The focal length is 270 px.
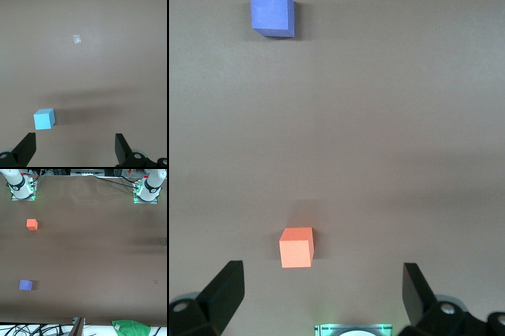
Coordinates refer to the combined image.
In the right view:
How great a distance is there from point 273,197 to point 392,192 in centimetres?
25.9

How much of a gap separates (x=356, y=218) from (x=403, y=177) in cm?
13.8

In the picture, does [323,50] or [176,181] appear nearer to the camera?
[323,50]

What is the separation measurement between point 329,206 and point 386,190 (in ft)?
0.419

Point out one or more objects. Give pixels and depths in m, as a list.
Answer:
- purple block (273, 18): 0.446 m
- orange block (296, 247): 0.557 m

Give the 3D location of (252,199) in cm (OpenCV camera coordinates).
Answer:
(-18.3, 6.8, 59.4)

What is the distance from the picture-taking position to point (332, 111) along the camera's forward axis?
0.540m

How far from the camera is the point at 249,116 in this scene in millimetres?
547

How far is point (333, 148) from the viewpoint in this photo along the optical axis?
1.838ft

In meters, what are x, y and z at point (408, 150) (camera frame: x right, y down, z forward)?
(0.148, -0.037, 0.557)

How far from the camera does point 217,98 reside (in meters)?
0.539

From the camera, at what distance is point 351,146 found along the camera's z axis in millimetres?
558

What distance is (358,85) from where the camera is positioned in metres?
0.526

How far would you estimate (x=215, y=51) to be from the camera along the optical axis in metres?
0.516

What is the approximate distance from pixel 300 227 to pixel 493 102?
0.481m

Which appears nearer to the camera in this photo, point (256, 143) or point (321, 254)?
point (256, 143)

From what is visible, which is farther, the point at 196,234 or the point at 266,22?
the point at 196,234

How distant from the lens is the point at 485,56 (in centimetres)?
50.6
